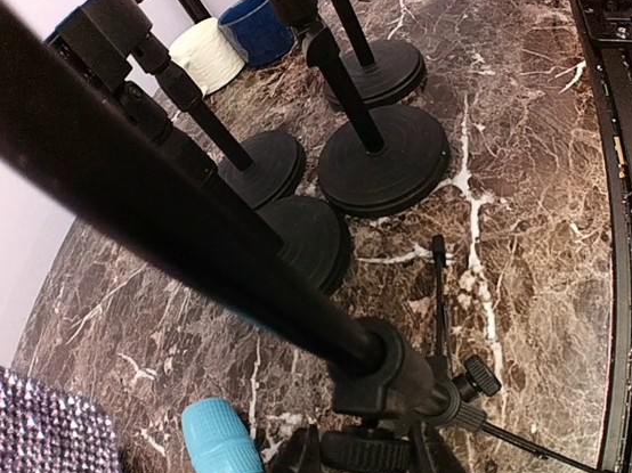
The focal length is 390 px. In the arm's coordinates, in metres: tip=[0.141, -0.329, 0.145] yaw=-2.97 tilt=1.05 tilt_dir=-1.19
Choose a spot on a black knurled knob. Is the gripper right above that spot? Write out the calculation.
Black knurled knob: at (365, 453)
Spot straight below the gripper: (364, 441)
Gap right in the image ≈ 0.005 m
Gap up in the image ≈ -0.004 m
Image right, in the arm's axes = (cos(yaw), sin(yaw)) = (cos(-2.97), sin(-2.97)) = (-0.985, -0.171)
Image up, in the arm's axes = (-sin(yaw), cos(yaw)) = (0.171, -0.985)
Move = gap right · image right + gap up · image up = 0.005 · (-0.985, -0.171) + (-0.004) · (0.171, -0.985) = (-0.006, 0.003) m
Target = tip + move = (0.141, -0.329) + (-0.006, 0.003) = (0.135, -0.326) m
Distance to move = √((-0.006)² + 0.003²) = 0.007 m
Lined up (within 0.02 m)? 0.007 < 0.02, so yes
